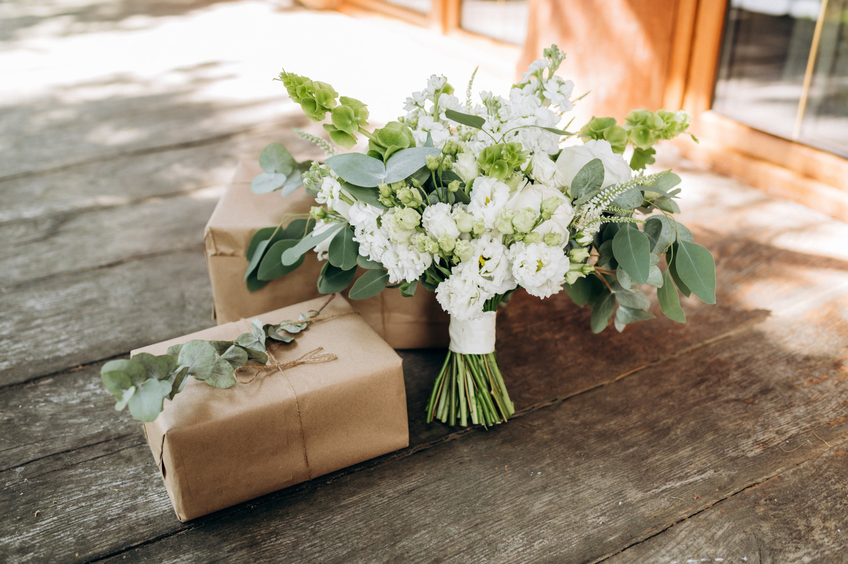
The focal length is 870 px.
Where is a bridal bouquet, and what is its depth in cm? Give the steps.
Position in the image: (486, 215)
Edge pixels: (252, 188), (706, 249)
Size in pixels = √((706 - 252)² + (249 - 188)²) = 458 px
True size ≈ 40.0 cm
Distance = focal length · true size / size in pixels = 870 · 40.0 / 458 = 76.0 cm
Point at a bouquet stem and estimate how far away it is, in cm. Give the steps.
Position in the image: (469, 392)
Edge pixels: (430, 395), (506, 391)
Size in pixels = √((506 - 430)² + (395 - 391)²) = 76 px
True size ≈ 7.7 cm
Distance = focal length · true size / size in pixels = 870 · 7.7 / 76 = 88.1 cm
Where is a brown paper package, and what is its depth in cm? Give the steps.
Position in the image: (280, 415)
Edge pixels: (160, 469), (399, 360)
Size in pixels = √((399 - 160)² + (469 - 360)²) = 263 px
True size ≈ 23.7 cm
Distance = focal length · true size / size in pixels = 870 · 23.7 / 263 = 78.4 cm
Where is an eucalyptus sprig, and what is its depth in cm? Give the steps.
Position in the image: (193, 362)
Edge pixels: (112, 392), (317, 315)
Size in pixels = √((317 - 112)² + (392 - 315)²) = 219 px
True size ≈ 18.8 cm
Distance = focal length · true size / size in pixels = 870 · 18.8 / 219 = 74.7 cm
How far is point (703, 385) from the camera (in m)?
0.930
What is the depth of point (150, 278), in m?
1.177
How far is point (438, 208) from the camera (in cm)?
71.7
